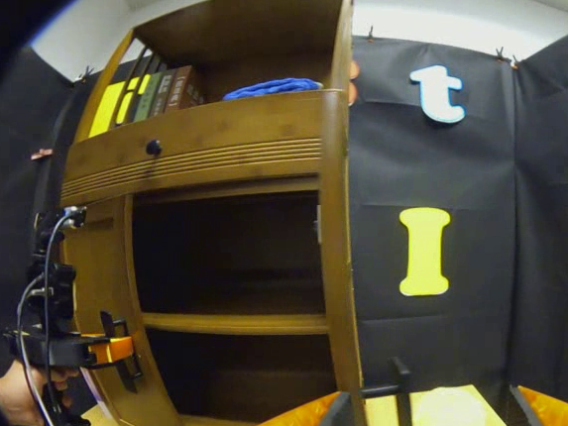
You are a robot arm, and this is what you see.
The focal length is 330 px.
how far past point (528, 212) is point (525, 21), depth-wise
17.8 cm
how far past point (176, 352) is point (383, 126), depth-wise
18.6 cm
How far into the scene is point (427, 202), counting from the camera?
95.0 cm
Find the distance between point (535, 128) and the camera.
86.8 cm
